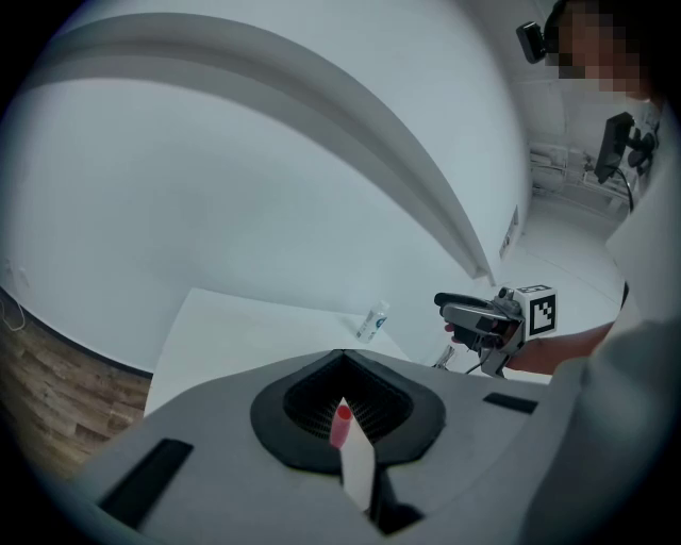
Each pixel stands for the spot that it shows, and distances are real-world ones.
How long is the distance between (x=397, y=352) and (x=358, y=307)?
0.971ft

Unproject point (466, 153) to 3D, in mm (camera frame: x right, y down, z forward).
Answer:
(571, -546, 526)

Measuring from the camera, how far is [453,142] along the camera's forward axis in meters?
0.47

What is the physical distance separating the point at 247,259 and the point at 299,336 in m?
0.31

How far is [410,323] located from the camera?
1161 mm

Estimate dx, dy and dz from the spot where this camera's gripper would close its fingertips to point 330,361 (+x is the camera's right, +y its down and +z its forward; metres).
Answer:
(-0.015, -0.002, -0.024)

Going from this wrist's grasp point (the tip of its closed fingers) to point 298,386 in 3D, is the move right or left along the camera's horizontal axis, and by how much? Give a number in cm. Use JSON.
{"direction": "left", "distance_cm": 2.7}

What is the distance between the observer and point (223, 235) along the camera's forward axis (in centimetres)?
43.2

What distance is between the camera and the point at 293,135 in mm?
398

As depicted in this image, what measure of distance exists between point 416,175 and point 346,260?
0.51 metres

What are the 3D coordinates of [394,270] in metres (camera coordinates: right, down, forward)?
(0.278, -0.009, 0.832)

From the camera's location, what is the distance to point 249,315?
440mm

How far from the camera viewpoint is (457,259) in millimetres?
1125

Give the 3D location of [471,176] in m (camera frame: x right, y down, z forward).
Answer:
(0.643, -0.478, 0.597)

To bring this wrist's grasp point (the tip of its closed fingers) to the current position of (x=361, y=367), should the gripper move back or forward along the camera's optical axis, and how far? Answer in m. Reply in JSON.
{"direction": "back", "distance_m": 0.030}

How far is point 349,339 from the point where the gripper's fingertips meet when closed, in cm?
50.9

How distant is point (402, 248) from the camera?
2.608 ft

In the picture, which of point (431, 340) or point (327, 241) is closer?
point (327, 241)

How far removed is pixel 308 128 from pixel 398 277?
2.613 feet

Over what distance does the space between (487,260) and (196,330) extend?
5.929 feet

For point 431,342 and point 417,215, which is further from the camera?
point 431,342

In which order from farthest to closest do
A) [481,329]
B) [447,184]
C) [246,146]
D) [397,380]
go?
1. [447,184]
2. [246,146]
3. [481,329]
4. [397,380]

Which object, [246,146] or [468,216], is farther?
[468,216]

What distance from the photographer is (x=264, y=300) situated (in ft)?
1.89

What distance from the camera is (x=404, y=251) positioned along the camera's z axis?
811 millimetres

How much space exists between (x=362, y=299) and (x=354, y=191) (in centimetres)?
51.3

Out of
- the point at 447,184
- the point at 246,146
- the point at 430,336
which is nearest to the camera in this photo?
the point at 246,146
